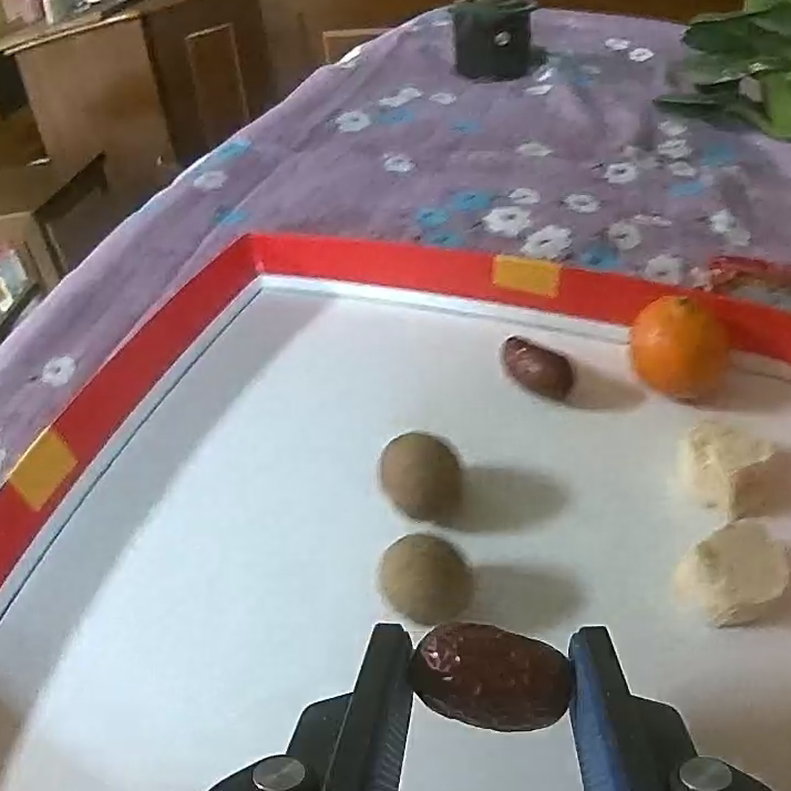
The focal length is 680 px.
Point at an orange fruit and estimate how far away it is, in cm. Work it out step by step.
Position in the image: (676, 340)
Edges: (633, 323), (725, 369)
Size in the image = √((725 − 633)² + (369 − 323)²) = 103 px
Physical size ≈ 3.3 cm
Distance = focal length × physical size ÷ size in the image = 680 × 3.3 ÷ 103 = 21.8 cm
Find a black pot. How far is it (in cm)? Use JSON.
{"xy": [492, 30], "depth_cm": 42.0}
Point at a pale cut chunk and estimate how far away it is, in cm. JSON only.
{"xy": [731, 575], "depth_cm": 16.3}
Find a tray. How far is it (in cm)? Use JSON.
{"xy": [135, 620], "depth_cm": 17.5}
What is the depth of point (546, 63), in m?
0.47
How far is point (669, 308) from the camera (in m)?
0.21
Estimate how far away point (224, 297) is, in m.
0.26
